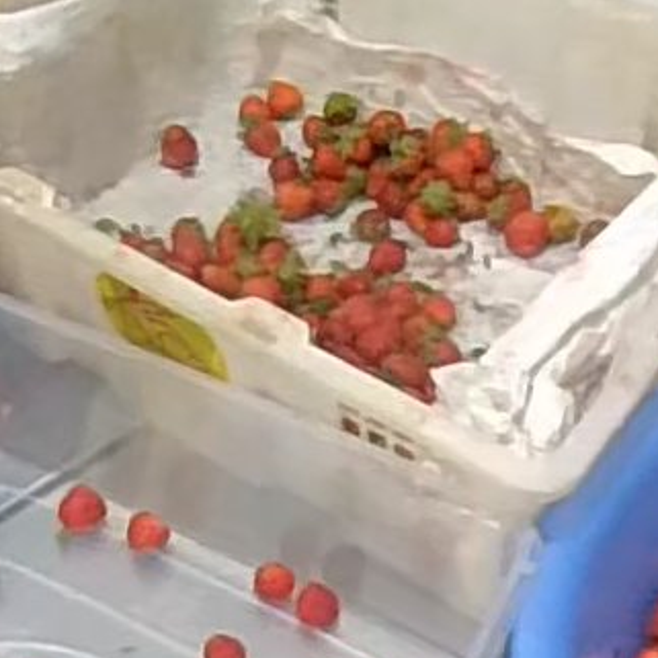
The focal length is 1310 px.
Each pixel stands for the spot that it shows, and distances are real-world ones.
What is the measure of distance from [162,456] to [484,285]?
0.782ft

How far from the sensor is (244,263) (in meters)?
0.80

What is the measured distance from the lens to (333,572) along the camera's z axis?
69.8 cm

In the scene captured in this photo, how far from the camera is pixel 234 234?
32.94 inches

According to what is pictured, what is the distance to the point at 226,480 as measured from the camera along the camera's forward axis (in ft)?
2.39

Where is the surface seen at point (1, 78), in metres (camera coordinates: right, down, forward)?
(-0.191, -0.146, 0.765)

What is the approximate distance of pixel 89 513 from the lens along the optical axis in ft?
2.38

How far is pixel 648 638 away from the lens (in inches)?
24.14

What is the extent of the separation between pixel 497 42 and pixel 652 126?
0.11 metres

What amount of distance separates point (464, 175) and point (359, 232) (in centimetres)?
8.1

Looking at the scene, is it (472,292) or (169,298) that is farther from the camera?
(472,292)

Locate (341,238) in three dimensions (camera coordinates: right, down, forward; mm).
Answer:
(8, -60, 861)

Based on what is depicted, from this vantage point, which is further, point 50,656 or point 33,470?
point 33,470

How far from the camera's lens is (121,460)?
0.76 m

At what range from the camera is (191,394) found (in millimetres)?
740

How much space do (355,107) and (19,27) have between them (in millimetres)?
247

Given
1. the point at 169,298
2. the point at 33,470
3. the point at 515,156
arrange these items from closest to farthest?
the point at 169,298 < the point at 33,470 < the point at 515,156

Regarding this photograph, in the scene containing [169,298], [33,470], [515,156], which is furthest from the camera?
[515,156]

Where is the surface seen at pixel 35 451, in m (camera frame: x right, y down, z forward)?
(-0.171, 0.071, 0.774)

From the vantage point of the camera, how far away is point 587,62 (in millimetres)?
810

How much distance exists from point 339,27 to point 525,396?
0.38 metres

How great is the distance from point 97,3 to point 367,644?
1.355 feet
